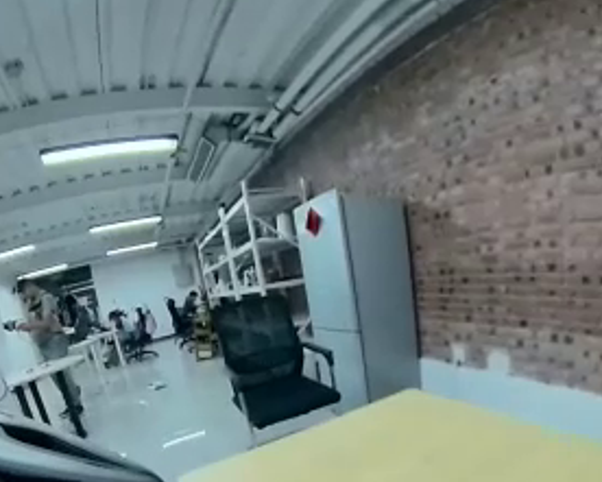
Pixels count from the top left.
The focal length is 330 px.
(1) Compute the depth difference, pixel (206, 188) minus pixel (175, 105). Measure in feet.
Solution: The depth offset of pixel (206, 188) relative to pixel (175, 105) is 6.6 feet.
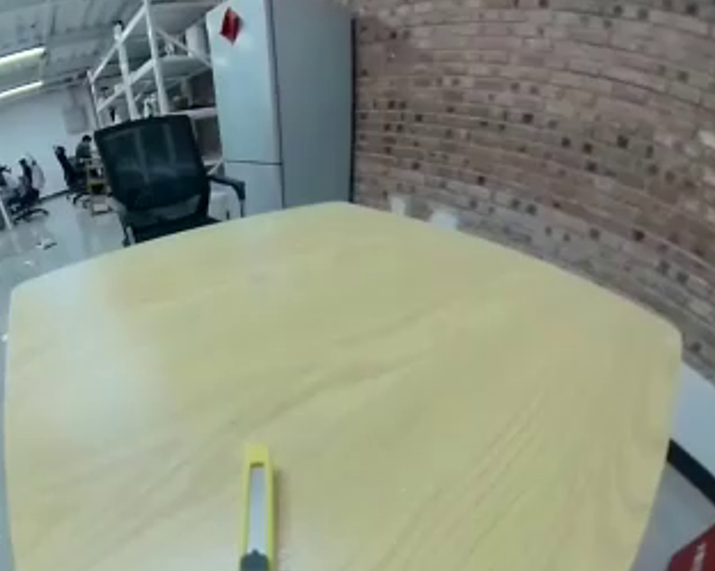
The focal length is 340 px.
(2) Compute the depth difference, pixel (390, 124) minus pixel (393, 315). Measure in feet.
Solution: The depth offset of pixel (390, 124) relative to pixel (393, 315) is 5.2 feet.
